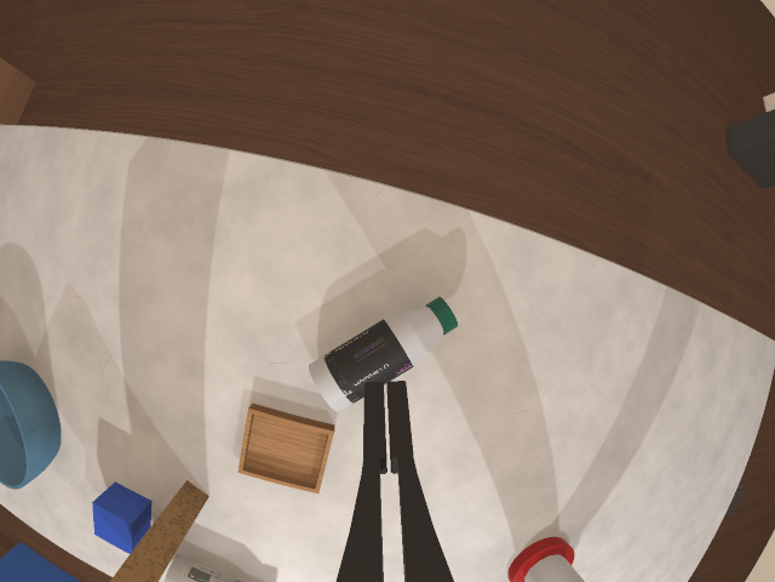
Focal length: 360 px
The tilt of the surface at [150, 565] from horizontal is 90 degrees.
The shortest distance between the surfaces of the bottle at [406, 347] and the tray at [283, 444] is 0.9 in.
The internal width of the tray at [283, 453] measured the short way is 2.4 in.
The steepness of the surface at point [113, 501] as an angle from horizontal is 90 degrees.
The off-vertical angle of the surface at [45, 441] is 6 degrees.
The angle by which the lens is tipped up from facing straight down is 7 degrees.
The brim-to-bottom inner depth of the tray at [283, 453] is 0.4 in.
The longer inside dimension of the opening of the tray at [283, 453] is 2.8 in.
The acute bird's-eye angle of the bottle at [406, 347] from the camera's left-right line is 31 degrees.
